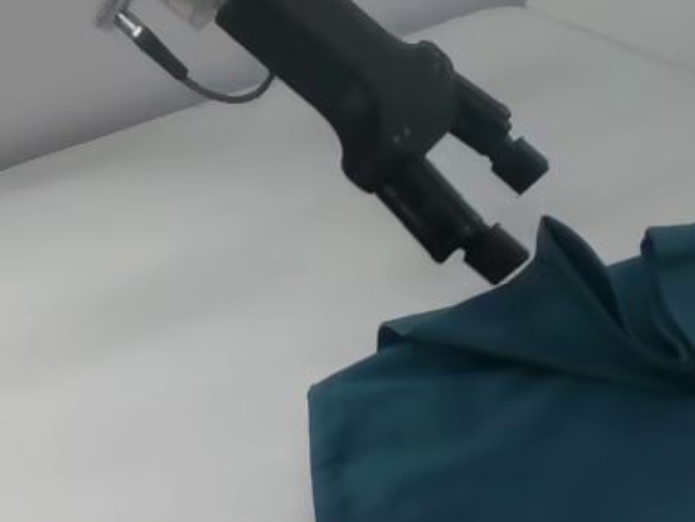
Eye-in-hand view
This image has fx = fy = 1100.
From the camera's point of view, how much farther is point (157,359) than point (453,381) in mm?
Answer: 75
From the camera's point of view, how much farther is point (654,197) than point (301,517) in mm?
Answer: 155
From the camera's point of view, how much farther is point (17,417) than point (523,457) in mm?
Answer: 105
